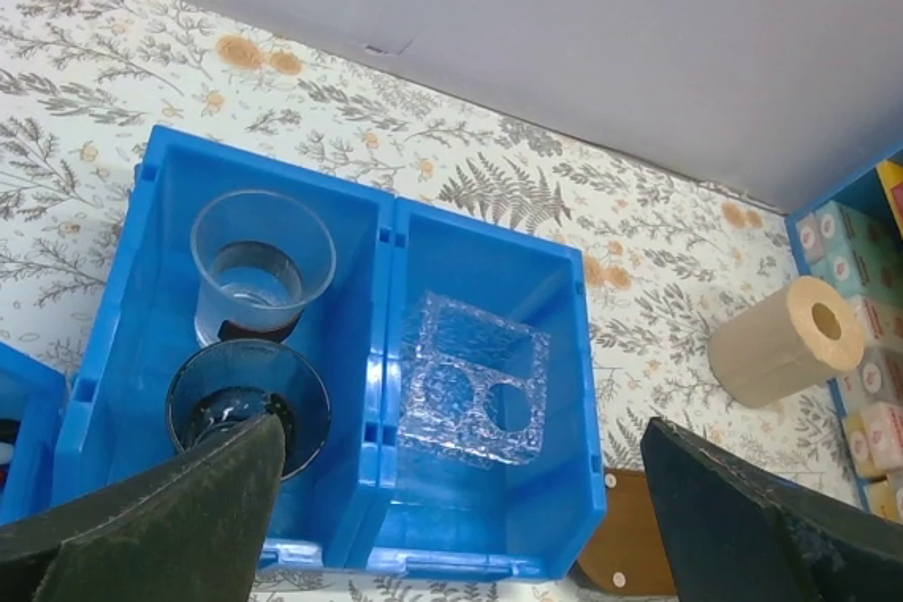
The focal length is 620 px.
Query: The cup at <240, 379>: nearer than 200 mm to the end effector's fingertips?
Result: No.
Query: The blue bin at <22, 390>: nearer than 400 mm to the end effector's fingertips?
Result: Yes.
